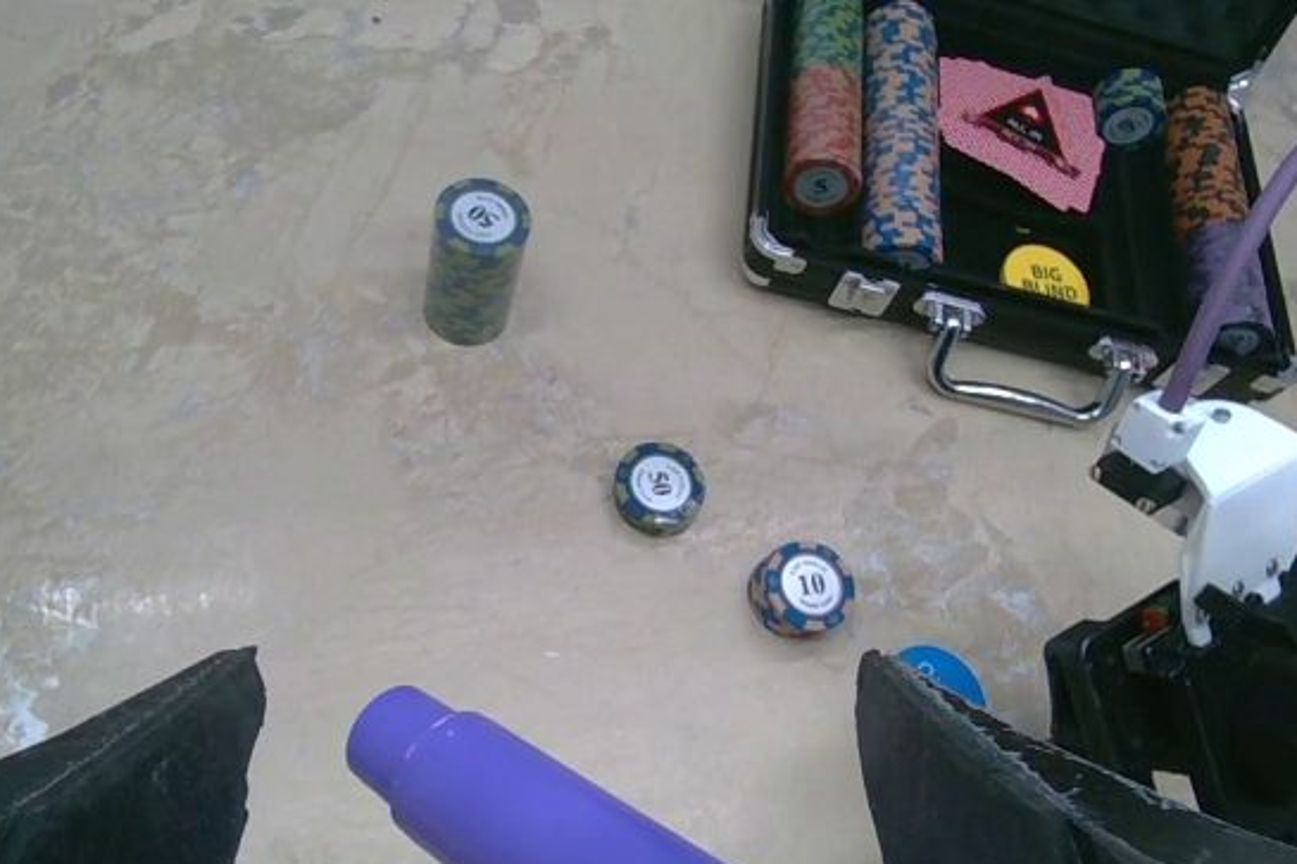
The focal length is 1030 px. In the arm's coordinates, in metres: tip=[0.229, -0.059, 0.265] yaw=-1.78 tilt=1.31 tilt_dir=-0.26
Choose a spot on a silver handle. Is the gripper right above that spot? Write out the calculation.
Silver handle: at (957, 315)
Where the gripper would land: (504, 773)
Gap right in the picture ≈ 0.223 m
Gap up in the picture ≈ 0.257 m
Picture right, in the arm's axes = (cos(yaw), sin(yaw)) = (cos(-1.78), sin(-1.78)) = (-0.208, -0.978)
Picture up, in the arm's axes = (-sin(yaw), cos(yaw)) = (0.978, -0.208)
Move = gap right * picture right + gap up * picture up = 0.223 * (-0.208, -0.978) + 0.257 * (0.978, -0.208) = (0.205, -0.272) m
Target = tip + move = (0.229, -0.059) + (0.205, -0.272) = (0.434, -0.331) m
Distance to move = sqrt(0.205^2 + (-0.272)^2) = 0.341 m
Lined up (within 0.02 m)? 0.341 >= 0.02, so no
